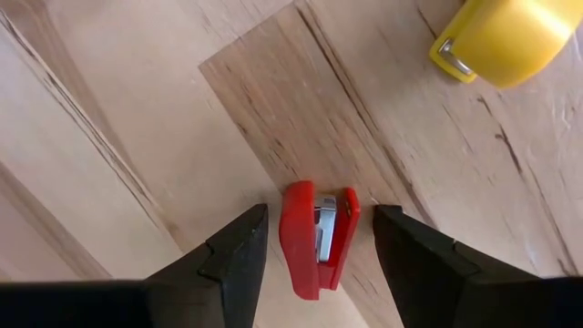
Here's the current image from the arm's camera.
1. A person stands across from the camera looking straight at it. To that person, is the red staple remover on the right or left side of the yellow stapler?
right
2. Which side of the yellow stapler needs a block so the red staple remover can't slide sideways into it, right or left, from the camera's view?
left
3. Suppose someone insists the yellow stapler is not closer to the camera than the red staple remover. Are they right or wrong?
wrong
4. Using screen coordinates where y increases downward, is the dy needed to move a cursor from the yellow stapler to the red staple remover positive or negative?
positive
